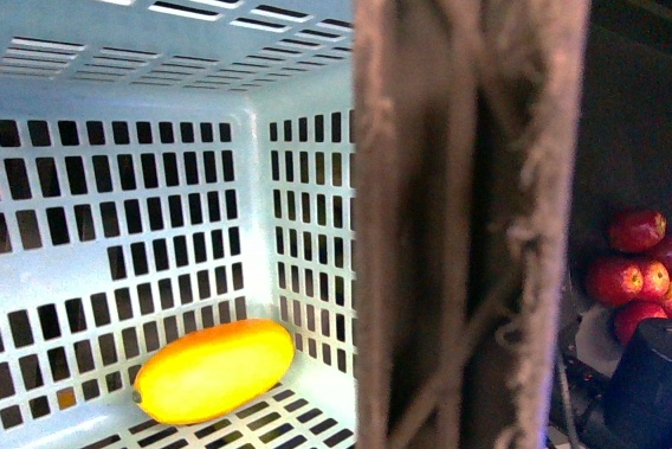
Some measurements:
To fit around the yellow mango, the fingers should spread 6.0 centimetres.
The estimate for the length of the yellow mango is 11.0 centimetres.
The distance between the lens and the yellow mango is 31.1 centimetres.
